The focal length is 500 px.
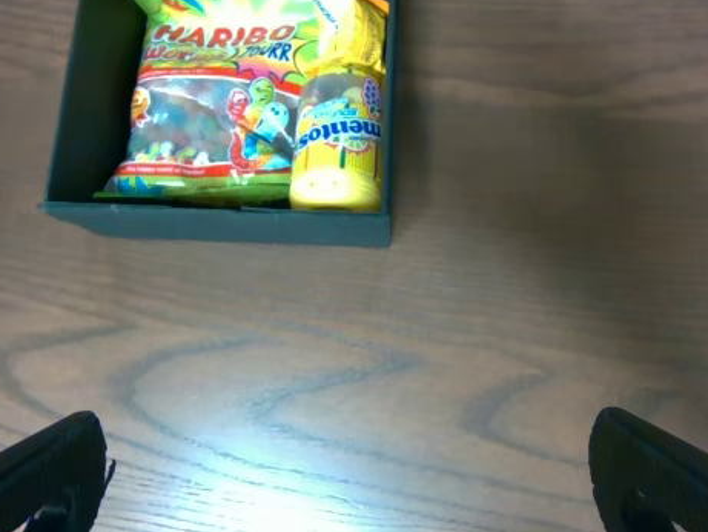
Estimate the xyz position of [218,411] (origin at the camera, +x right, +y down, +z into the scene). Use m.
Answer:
(-0.090, 0.096, 0.327)

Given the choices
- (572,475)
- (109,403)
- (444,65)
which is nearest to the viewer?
(572,475)

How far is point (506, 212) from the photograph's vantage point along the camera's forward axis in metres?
0.34

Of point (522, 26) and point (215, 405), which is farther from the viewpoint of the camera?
point (522, 26)

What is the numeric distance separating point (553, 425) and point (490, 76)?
0.790ft

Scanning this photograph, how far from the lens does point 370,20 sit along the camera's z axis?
321 mm

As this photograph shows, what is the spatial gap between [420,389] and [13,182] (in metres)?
0.34

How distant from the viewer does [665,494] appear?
7.0cm

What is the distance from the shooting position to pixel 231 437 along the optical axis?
32.4 centimetres

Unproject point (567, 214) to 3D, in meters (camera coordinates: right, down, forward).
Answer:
(0.143, -0.034, 0.337)

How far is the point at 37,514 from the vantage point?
0.276ft

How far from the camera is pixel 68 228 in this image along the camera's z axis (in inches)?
14.01

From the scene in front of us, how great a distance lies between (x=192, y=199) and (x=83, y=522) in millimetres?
268

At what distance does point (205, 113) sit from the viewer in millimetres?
334

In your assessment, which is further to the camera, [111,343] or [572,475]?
[111,343]

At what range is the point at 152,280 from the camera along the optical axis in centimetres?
34.6

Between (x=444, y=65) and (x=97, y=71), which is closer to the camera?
(x=97, y=71)

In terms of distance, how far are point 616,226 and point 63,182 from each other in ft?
1.15

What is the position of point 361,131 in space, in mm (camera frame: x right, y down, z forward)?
(4, -78, 291)

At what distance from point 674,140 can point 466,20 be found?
0.17m

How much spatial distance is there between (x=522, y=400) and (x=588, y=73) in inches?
9.11

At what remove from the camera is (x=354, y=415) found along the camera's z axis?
1.057 ft

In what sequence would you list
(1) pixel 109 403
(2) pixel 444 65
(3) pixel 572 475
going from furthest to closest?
1. (2) pixel 444 65
2. (1) pixel 109 403
3. (3) pixel 572 475
